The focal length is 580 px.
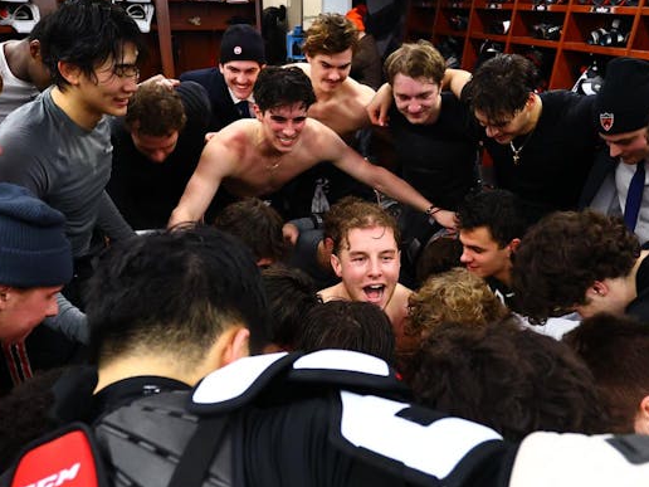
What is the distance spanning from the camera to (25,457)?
0.85 m

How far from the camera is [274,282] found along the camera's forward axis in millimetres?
1999

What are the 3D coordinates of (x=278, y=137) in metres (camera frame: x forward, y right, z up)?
(3.04, -0.22, 0.52)

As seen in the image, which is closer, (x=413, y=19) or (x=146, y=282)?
(x=146, y=282)

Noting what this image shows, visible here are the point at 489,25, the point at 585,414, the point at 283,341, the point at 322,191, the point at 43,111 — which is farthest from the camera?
the point at 489,25

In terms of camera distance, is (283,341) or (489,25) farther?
(489,25)

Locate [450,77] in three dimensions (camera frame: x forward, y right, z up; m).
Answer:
(3.98, 0.86, 1.10)

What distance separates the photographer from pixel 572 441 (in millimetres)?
684

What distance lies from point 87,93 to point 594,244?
1.96m

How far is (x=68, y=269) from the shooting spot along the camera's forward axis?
62.6 inches

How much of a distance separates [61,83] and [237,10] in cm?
715

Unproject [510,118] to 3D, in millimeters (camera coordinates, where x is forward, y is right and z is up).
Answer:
(2894, 928, 608)

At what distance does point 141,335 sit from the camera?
3.61 feet

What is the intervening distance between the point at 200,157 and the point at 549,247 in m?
2.00

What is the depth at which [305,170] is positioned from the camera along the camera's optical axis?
3606mm

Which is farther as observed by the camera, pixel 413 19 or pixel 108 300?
pixel 413 19

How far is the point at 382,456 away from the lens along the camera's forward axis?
0.70 meters

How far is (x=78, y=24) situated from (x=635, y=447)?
2366 mm

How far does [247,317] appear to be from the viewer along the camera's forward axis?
3.89ft

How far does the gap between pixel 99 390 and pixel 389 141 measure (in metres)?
3.28

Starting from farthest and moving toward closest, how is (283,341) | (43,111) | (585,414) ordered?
1. (43,111)
2. (283,341)
3. (585,414)

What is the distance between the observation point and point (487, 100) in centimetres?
290

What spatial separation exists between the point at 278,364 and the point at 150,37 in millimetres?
8696
